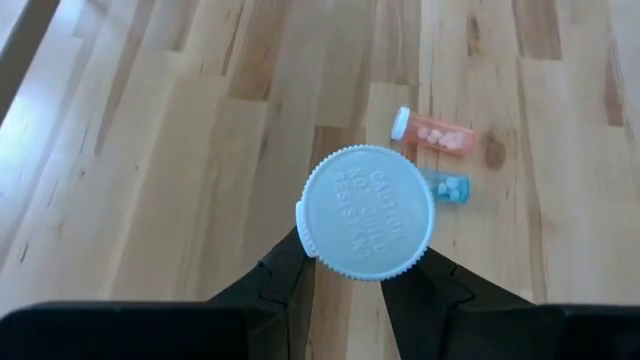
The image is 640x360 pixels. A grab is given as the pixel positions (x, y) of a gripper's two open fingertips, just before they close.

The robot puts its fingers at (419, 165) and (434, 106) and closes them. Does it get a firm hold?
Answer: Yes

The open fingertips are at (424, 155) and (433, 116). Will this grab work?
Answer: Yes

